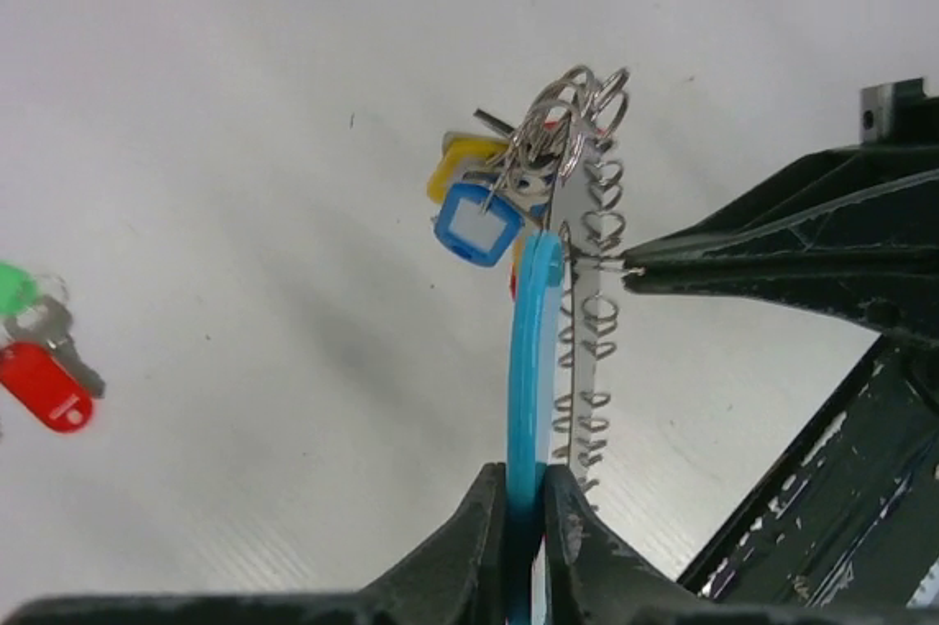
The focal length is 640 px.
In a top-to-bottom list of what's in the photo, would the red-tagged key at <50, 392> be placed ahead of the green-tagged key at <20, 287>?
No
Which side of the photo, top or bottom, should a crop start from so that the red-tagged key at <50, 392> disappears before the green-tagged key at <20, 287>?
Bottom
